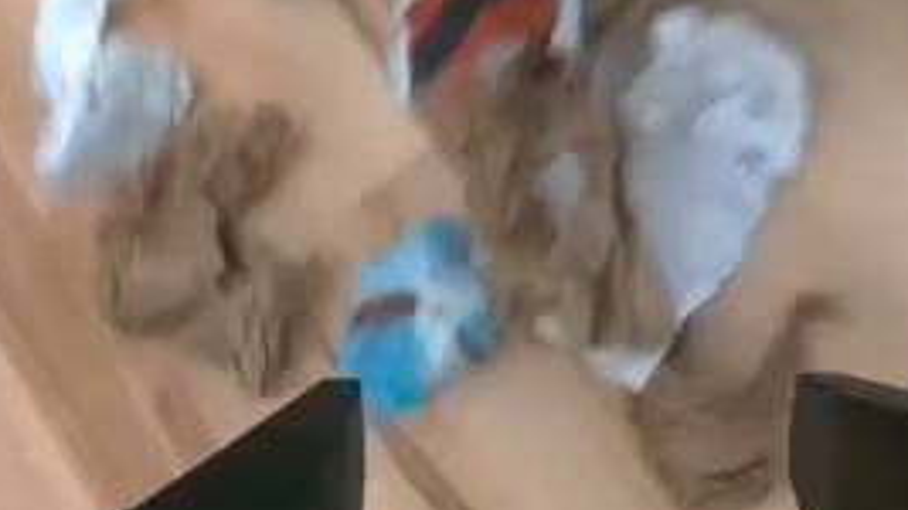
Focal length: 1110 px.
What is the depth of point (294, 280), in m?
0.374
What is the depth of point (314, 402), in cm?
9.8
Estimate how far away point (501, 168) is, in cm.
33.4
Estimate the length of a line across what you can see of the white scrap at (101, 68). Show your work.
Actual size ≈ 5.5 cm
Endpoints: (35, 71), (184, 65)
Size in the image = √((184 - 35)² + (71 - 65)²) = 149 px
